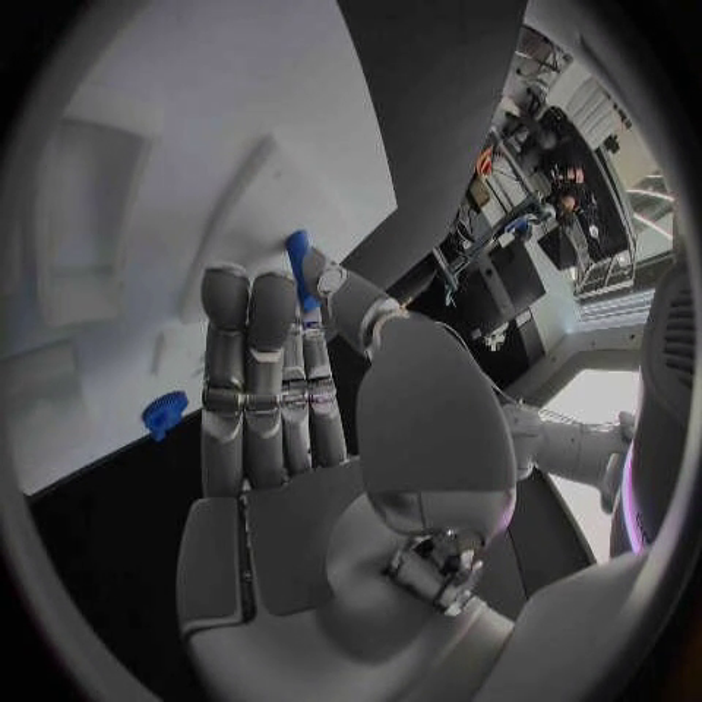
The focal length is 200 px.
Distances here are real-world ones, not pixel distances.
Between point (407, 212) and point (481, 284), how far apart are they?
1.030m

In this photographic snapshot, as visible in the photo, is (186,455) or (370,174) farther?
(186,455)

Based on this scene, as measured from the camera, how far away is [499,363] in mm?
2486

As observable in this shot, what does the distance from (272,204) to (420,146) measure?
0.134 meters

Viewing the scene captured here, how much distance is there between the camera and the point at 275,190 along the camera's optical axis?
8.7cm

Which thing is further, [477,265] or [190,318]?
[477,265]

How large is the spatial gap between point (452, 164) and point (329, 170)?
0.599 feet

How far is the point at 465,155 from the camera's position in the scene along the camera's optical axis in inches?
6.59

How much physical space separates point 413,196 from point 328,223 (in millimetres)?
126

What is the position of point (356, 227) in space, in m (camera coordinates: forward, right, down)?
(0.175, 0.011, -0.095)

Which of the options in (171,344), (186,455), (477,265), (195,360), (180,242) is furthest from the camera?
(477,265)

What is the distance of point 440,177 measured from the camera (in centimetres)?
18.9

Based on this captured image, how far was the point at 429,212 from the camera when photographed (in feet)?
0.873

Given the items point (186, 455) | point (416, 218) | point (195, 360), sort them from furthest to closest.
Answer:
point (186, 455)
point (416, 218)
point (195, 360)

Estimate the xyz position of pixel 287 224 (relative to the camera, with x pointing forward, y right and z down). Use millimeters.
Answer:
(113, -37, -65)

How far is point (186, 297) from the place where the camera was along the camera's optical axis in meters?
0.098

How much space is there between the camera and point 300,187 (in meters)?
0.097

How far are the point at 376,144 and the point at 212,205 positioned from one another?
0.103 metres

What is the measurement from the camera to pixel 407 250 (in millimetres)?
371

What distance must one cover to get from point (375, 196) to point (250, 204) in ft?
0.363

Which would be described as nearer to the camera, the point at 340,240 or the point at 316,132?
the point at 316,132

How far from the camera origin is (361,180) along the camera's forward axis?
0.124 meters

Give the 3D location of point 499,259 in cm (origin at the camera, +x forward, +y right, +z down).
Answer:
(83.4, 84.4, -39.7)
